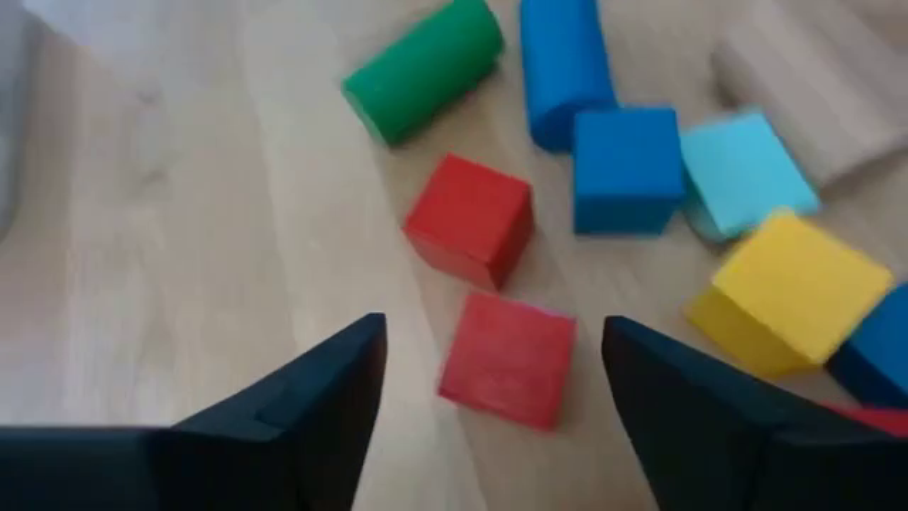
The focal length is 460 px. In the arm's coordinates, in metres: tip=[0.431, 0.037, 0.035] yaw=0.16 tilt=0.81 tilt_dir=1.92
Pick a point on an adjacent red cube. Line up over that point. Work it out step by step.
Adjacent red cube: pixel (471, 220)
Going straight down, the gripper lands at: (504, 350)
Offset right in the picture ≈ -0.008 m
Offset up in the picture ≈ 0.039 m
Picture right, in the arm's axes = (cos(yaw), sin(yaw)) = (cos(0.16), sin(0.16)) = (0.987, 0.159)
Picture up, in the arm's axes = (-sin(yaw), cos(yaw)) = (-0.159, 0.987)
Move = offset right * picture right + offset up * picture up = -0.008 * (0.987, 0.159) + 0.039 * (-0.159, 0.987) = (-0.014, 0.037) m
Goal = tip + move = (0.431, 0.037) + (-0.014, 0.037) = (0.417, 0.074) m
Distance to move = sqrt((-0.014)^2 + 0.037^2) = 0.040 m
Lined up before the move (within 0.02 m)? 0.040 >= 0.02, so no
